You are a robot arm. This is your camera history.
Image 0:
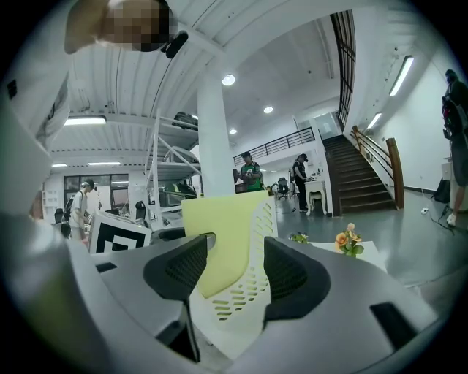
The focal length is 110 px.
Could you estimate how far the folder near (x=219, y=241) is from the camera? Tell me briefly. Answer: 0.21 m from the camera.
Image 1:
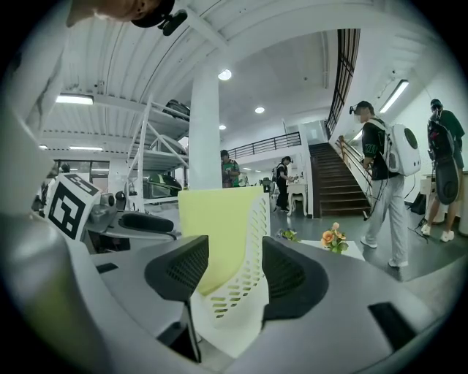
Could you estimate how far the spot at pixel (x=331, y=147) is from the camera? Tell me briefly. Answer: 4.05 m, roughly.
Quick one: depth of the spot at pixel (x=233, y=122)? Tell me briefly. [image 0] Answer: Around 6.85 m.
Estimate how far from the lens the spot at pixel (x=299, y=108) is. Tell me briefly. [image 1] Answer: Roughly 5.28 m.
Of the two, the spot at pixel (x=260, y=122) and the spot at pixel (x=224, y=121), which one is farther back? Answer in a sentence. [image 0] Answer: The spot at pixel (x=260, y=122) is farther.
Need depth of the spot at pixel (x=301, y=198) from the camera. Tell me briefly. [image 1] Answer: Roughly 2.46 m.
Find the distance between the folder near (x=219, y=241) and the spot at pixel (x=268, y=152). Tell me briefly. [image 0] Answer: About 7.31 m.
